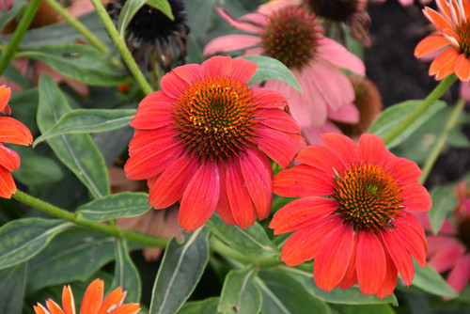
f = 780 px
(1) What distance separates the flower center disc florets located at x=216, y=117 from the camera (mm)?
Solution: 316 millimeters
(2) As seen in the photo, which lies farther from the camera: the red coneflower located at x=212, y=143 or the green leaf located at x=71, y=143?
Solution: the green leaf
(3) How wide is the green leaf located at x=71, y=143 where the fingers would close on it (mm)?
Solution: 19 millimeters
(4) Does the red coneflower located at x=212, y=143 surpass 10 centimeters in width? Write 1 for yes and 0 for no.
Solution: 0
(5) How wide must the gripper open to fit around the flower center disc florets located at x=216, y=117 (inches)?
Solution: 1.3 inches
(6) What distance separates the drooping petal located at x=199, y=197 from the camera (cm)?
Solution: 30.1 centimeters
